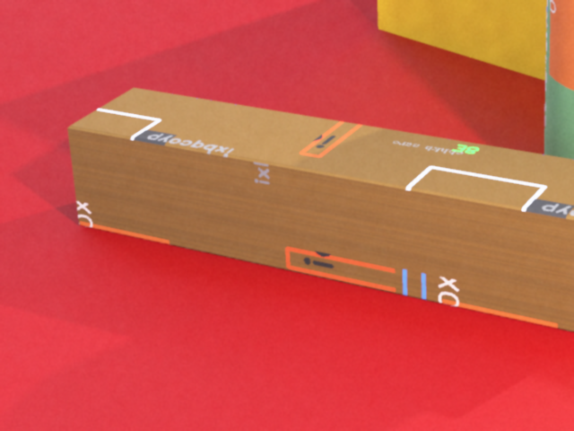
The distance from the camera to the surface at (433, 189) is fifty centimetres.
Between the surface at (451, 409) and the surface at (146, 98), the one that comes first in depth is the surface at (451, 409).
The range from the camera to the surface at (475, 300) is fifty centimetres.
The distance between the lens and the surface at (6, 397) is forty-seven centimetres.
